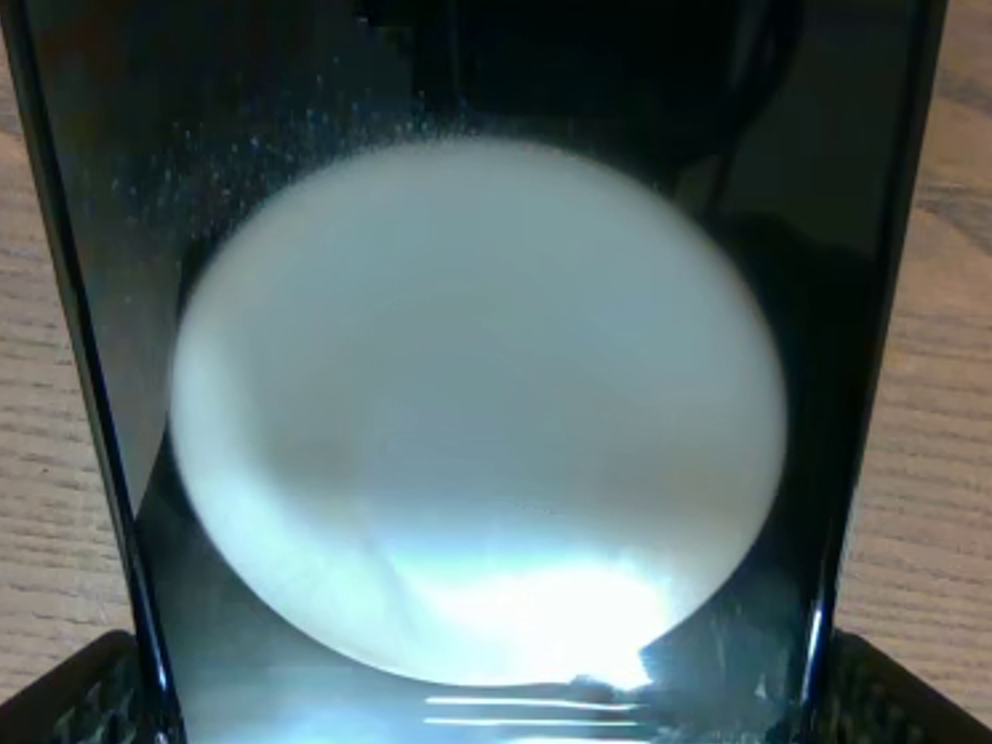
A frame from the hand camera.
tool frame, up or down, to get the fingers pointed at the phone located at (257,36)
The gripper should go up.
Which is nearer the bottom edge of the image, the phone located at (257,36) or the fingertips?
The fingertips are nearer the bottom of the image than the phone located at (257,36).
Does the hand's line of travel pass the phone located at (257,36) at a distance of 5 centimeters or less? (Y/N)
N
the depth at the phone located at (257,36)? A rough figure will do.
Looks like 7 centimeters.
